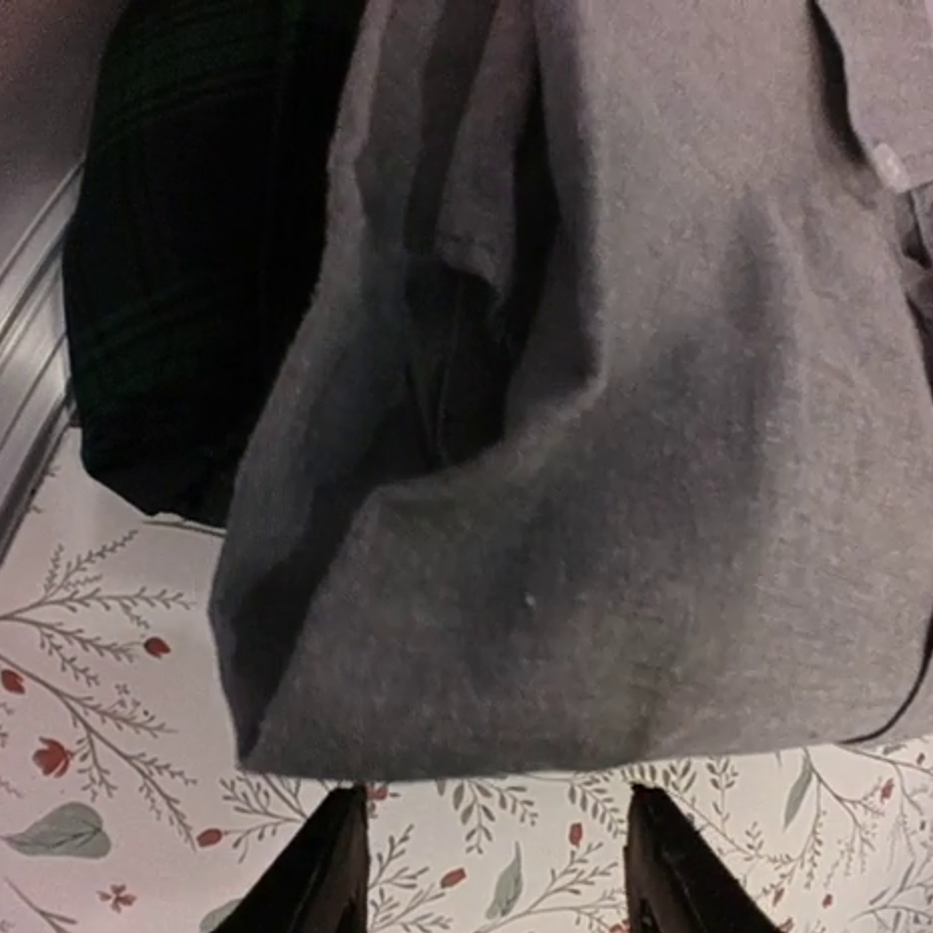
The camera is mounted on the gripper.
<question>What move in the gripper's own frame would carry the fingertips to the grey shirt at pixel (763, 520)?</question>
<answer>38 mm right, 41 mm up and 19 mm forward, gripper frame.</answer>
